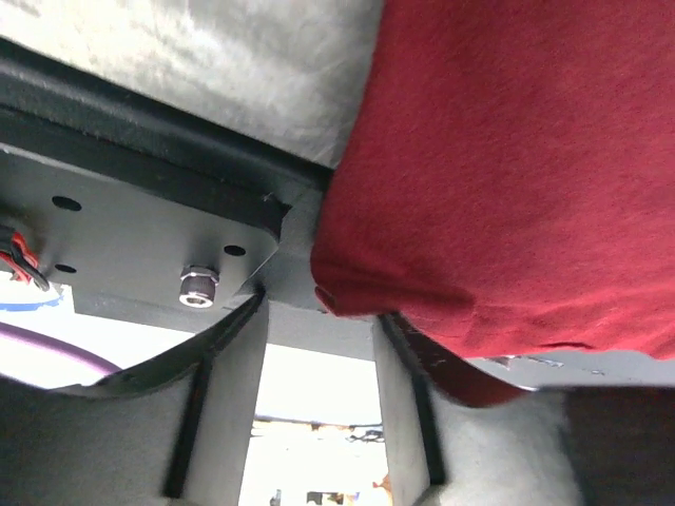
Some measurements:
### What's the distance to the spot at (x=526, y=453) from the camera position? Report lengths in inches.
Somewhere near 1.4 inches.

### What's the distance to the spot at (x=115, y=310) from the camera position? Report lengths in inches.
Somewhere near 6.7 inches.

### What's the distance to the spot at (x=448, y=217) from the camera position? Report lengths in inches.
Somewhere near 4.4 inches.

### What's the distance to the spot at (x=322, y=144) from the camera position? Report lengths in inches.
Somewhere near 3.6 inches.

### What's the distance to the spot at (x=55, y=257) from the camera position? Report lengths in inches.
Somewhere near 4.9 inches.

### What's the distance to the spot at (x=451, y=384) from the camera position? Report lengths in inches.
Somewhere near 2.9 inches.

